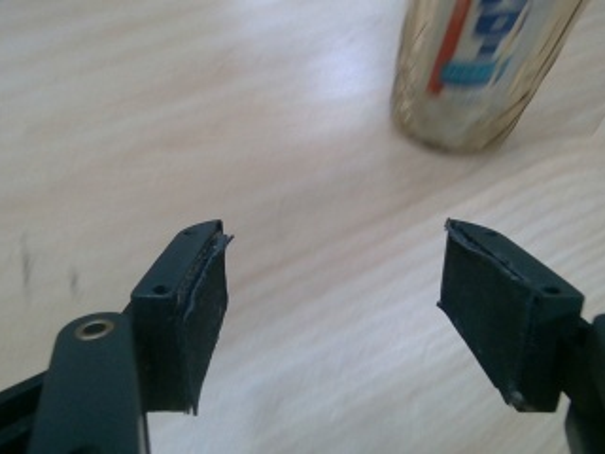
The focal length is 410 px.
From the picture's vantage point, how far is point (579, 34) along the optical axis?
293 mm

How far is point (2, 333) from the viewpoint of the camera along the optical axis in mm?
175

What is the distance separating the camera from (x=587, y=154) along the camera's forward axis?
231mm

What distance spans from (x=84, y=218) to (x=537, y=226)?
229 millimetres

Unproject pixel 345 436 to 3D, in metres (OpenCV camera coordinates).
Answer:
(0.016, 0.078, 0.153)

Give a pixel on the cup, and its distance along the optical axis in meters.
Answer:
[477, 72], 0.193 meters

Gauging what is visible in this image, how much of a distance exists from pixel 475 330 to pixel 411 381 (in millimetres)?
84

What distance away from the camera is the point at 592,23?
30.0 centimetres

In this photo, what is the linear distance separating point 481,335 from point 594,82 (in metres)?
0.258

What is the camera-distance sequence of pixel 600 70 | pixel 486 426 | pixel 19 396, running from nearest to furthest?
pixel 19 396 < pixel 486 426 < pixel 600 70

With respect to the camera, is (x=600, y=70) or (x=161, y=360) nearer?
(x=161, y=360)

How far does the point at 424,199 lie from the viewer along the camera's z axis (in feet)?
0.702

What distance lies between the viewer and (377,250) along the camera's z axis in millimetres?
197

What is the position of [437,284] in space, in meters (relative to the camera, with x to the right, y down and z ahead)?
(0.061, 0.026, 0.187)

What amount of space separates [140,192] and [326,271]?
0.109 metres

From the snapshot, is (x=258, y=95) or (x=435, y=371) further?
(x=258, y=95)

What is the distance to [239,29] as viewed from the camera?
0.302 metres

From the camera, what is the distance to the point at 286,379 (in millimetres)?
165
